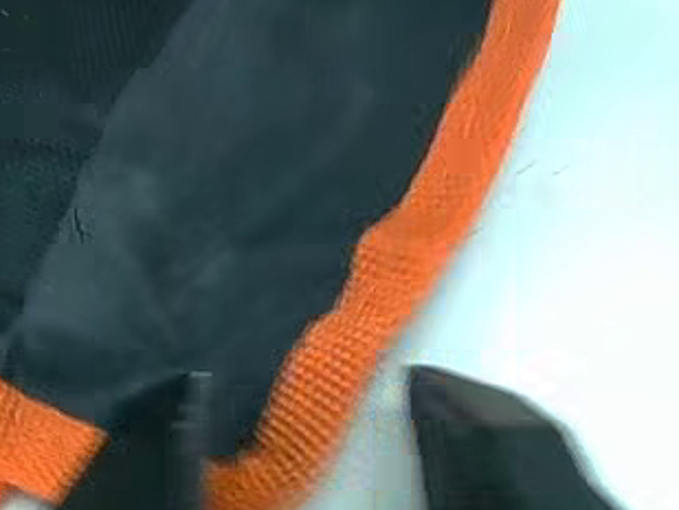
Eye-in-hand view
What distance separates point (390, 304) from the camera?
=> 0.109 meters
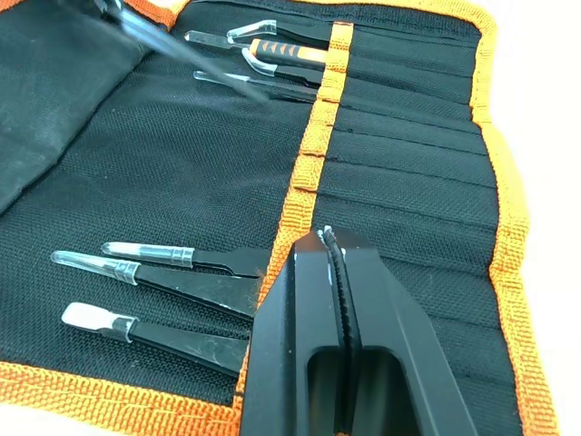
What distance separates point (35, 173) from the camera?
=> 0.126 meters
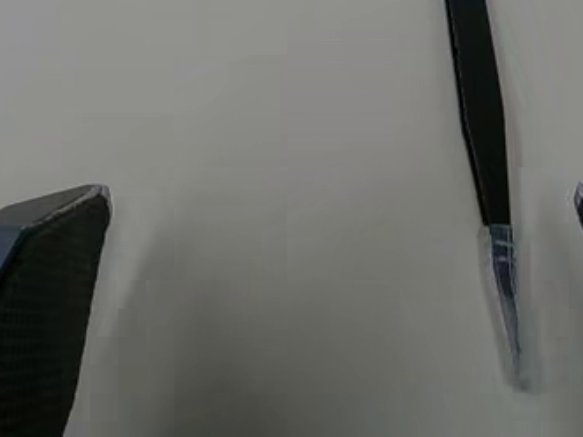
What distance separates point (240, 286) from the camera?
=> 0.114 meters
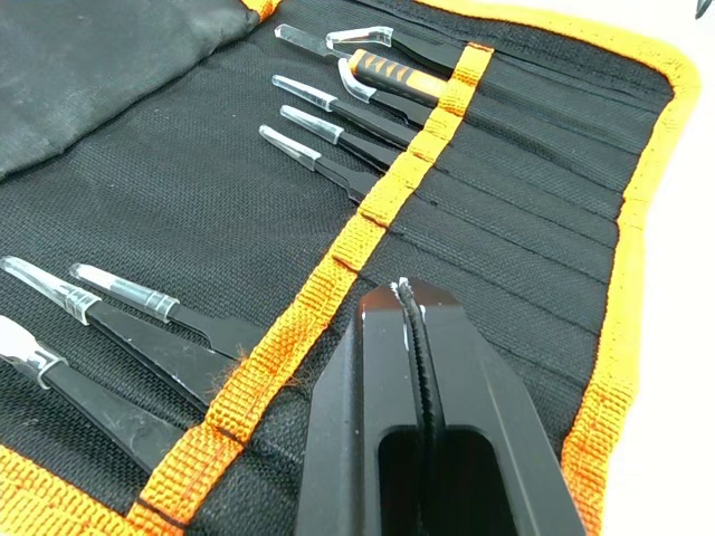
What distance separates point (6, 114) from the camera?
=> 0.135 meters
